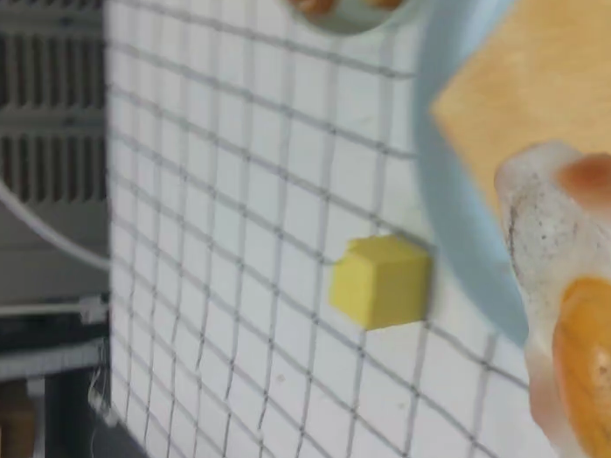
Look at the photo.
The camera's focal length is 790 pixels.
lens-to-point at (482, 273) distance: 13 in
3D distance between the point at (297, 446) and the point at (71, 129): 29 in
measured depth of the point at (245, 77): 21 in
